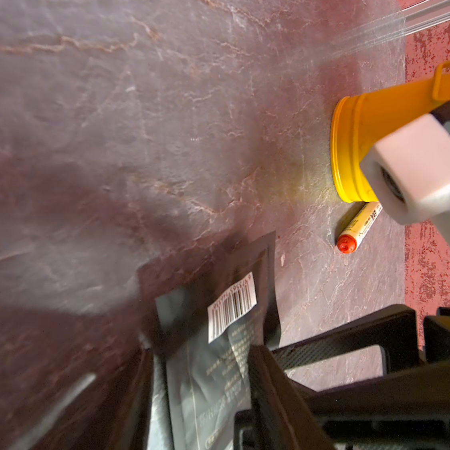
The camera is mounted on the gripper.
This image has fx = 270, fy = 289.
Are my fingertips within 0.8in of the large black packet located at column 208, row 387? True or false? false
